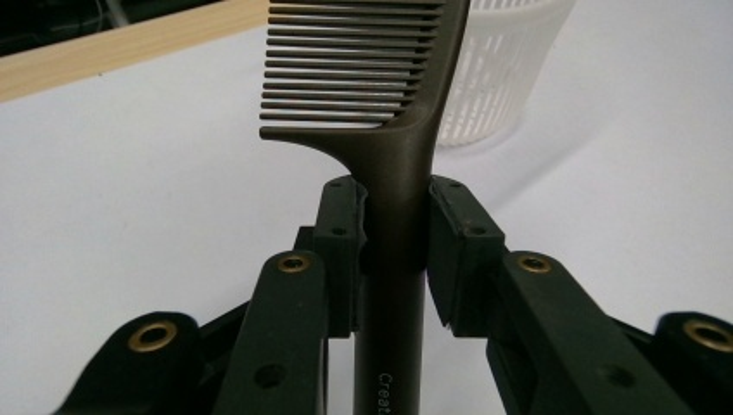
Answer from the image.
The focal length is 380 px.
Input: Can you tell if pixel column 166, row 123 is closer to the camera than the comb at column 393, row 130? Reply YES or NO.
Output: NO
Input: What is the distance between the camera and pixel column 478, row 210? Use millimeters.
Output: I'd say 89 mm.
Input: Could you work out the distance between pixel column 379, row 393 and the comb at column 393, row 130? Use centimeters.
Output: My estimate is 7.1 cm.
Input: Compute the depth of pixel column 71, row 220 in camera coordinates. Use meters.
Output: Looks like 0.197 m.
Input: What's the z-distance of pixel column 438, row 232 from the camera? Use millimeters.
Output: It's 92 mm away.
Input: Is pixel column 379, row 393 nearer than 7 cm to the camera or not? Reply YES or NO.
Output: NO
